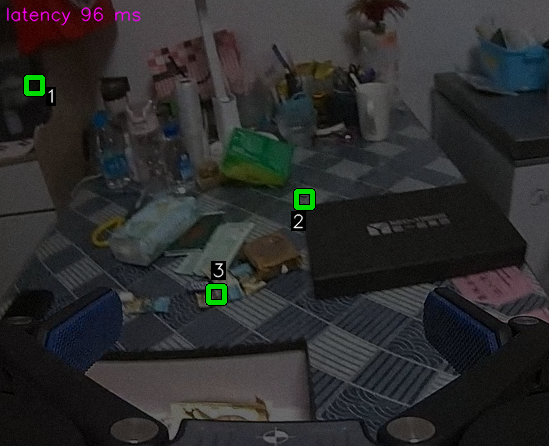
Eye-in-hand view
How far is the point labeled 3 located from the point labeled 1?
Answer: 808 millimetres
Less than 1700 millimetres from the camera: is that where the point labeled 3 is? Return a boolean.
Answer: True
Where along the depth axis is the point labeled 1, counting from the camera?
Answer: 1075 millimetres
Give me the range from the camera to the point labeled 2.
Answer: 900 millimetres
